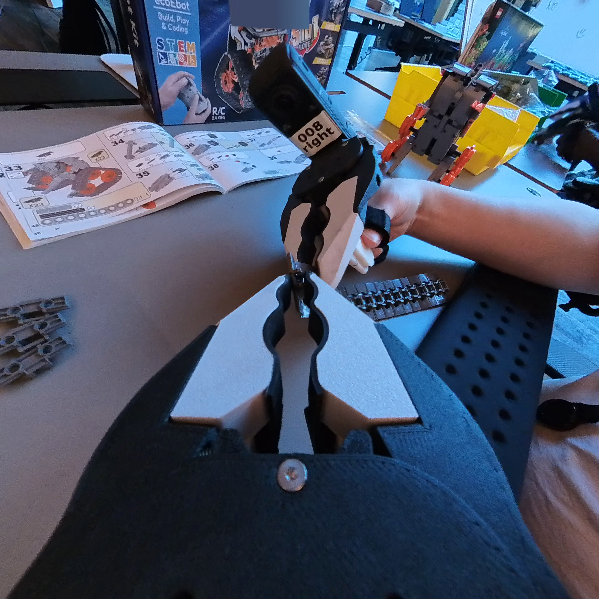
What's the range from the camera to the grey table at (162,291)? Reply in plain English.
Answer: In this image, the depth of the grey table at (162,291) is roughly 20.6 centimetres.
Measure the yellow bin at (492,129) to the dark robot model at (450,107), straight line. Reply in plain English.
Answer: The direct distance between the yellow bin at (492,129) and the dark robot model at (450,107) works out to 21.1 centimetres.
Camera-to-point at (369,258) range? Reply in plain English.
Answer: Along the camera's viewing axis, the point at (369,258) is 20.3 centimetres out.
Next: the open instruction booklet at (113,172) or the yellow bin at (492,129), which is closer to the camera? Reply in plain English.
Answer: Between the open instruction booklet at (113,172) and the yellow bin at (492,129), the one that comes first in depth is the open instruction booklet.
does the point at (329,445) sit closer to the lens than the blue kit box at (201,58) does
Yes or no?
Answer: Yes.
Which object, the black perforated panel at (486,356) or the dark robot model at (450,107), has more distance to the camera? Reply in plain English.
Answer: Looking at the black perforated panel at (486,356) and the dark robot model at (450,107), the one further back is the dark robot model.
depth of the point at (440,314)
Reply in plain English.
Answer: Measured from the camera, the point at (440,314) is 27.4 centimetres away.
